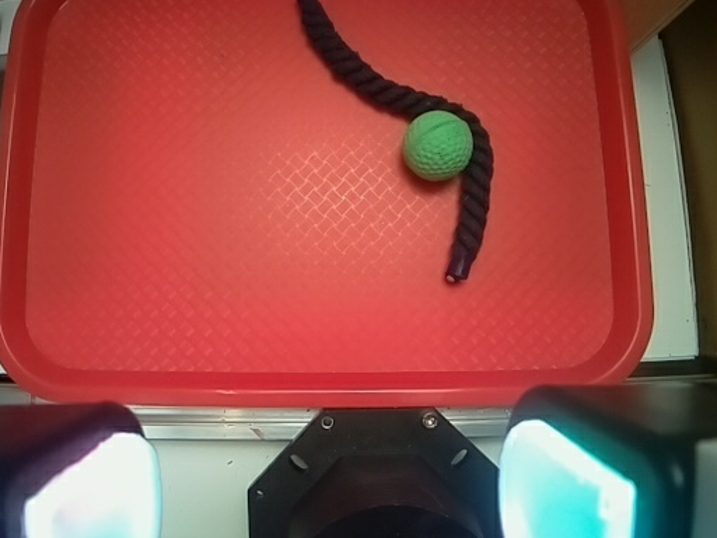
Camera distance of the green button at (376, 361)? not in the image
Is point (178, 370) less than 200 millimetres away from where the picture was taken? no
Is a ball visible? yes
At which pixel can you see the tray, and how far away, in millimetres? (171, 272), 285 millimetres
camera to point (224, 310) distance pls approximately 285 millimetres
